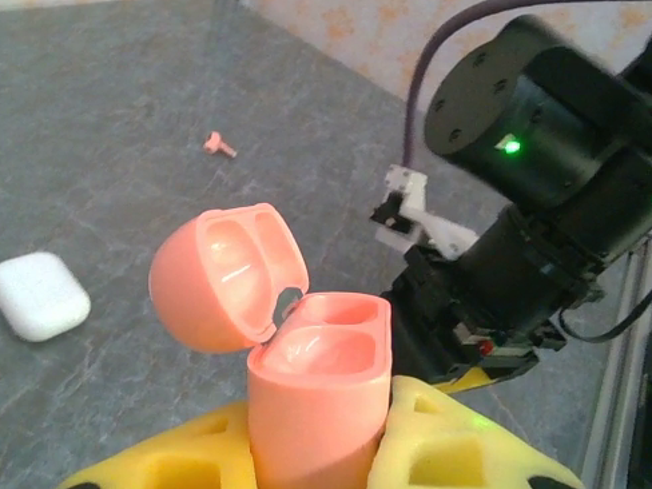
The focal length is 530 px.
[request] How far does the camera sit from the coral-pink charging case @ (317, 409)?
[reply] The picture puts the coral-pink charging case @ (317, 409) at a depth of 6.9 centimetres.
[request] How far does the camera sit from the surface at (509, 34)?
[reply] The picture puts the surface at (509, 34) at a depth of 22.4 centimetres.
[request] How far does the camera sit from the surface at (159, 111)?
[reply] The picture puts the surface at (159, 111) at a depth of 51.8 centimetres.
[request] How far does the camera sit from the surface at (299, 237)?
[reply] The picture puts the surface at (299, 237) at a depth of 44.9 centimetres.
